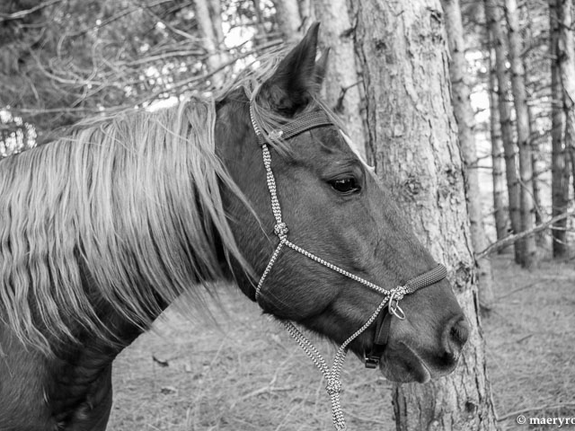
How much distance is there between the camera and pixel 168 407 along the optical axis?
4565 mm

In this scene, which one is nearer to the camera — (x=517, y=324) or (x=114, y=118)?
(x=114, y=118)

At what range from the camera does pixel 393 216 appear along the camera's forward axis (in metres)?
1.98

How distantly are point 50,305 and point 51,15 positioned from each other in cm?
921

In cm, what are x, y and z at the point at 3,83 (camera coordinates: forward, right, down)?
(858, -468, -217)

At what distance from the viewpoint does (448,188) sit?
2.66 m

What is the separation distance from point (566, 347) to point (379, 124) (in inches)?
153

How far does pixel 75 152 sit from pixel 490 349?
4.63 m

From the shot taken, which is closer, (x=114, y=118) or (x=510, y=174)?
(x=114, y=118)

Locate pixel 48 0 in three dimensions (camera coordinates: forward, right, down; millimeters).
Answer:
(9065, -4151, -3745)

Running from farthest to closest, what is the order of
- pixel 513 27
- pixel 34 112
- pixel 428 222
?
pixel 513 27, pixel 34 112, pixel 428 222

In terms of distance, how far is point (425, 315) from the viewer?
1887mm

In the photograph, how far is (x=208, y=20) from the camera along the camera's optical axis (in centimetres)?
854

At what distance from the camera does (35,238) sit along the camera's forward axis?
1956 mm

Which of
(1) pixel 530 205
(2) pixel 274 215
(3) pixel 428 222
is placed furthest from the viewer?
(1) pixel 530 205

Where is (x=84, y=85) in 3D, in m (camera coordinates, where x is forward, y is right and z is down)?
(7.75, -3.03, -1.93)

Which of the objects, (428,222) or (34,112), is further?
(34,112)

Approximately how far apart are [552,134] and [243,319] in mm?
7040

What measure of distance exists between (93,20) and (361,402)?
29.6 feet

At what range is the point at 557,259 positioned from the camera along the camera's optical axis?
10.7 metres

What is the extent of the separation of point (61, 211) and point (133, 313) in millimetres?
475

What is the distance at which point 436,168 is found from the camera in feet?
8.70

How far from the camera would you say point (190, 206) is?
1965mm
